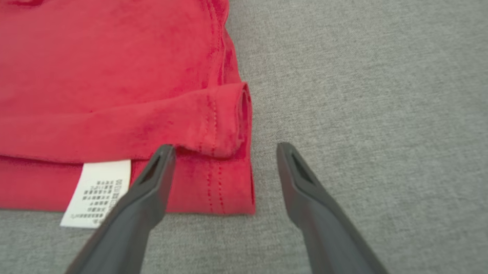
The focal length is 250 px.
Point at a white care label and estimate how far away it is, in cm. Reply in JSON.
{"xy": [103, 184], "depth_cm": 12.4}
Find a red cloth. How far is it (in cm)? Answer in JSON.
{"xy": [87, 76], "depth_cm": 17.2}
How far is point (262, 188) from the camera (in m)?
0.115
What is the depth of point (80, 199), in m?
0.123
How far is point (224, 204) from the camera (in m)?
0.110
